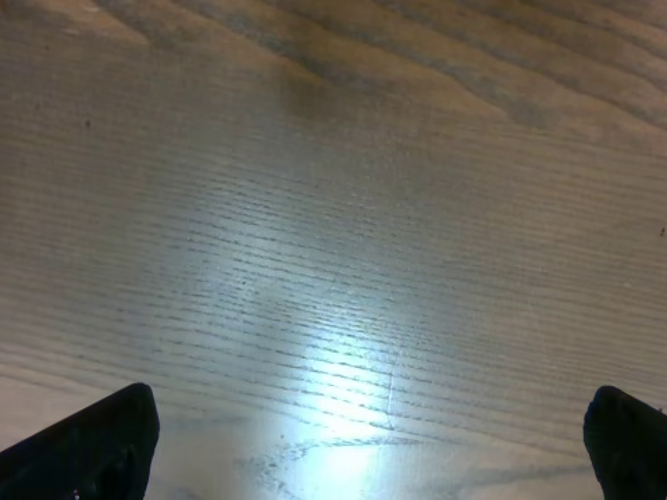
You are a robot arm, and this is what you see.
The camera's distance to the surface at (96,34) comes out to 20.0 centimetres.
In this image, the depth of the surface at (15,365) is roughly 25.0 centimetres.
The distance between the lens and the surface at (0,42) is 20.2 centimetres.
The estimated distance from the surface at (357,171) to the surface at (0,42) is 16.2 centimetres.
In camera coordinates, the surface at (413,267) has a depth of 23.0 centimetres.
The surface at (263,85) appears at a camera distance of 20.5 centimetres.
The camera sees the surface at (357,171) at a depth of 21.6 centimetres.
